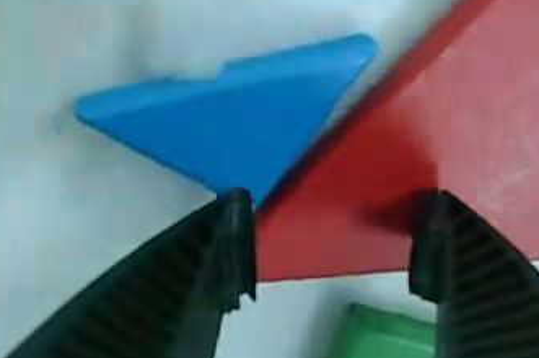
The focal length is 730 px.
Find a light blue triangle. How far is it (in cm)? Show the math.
Location: (232, 113)
Endpoints: (223, 66), (253, 199)
Span in pixels = sqrt((253 - 223)^2 + (199 - 66)^2) = 136 px
Physical span ≈ 2.3 cm
Distance from the camera = focal length * physical span / span in pixels = 730 * 2.3 / 136 = 12.3 cm
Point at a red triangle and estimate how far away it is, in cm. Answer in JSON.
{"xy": [490, 153], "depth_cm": 12.4}
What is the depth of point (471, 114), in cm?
12.1
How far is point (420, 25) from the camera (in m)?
0.123
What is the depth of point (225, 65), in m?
0.123
